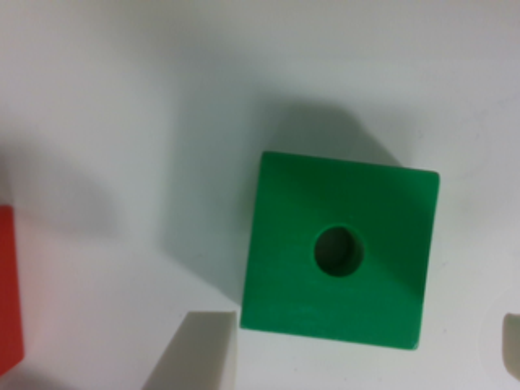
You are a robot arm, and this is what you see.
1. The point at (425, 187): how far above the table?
1.2 inches.
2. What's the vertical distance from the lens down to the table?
7.7 inches.
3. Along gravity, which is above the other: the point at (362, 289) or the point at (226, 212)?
The point at (362, 289).
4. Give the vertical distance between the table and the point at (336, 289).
1.2 inches.
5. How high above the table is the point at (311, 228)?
1.2 inches.
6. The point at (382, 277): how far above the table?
1.2 inches.
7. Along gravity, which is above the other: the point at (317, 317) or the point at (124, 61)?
The point at (317, 317).
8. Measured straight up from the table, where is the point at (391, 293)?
1.2 inches.
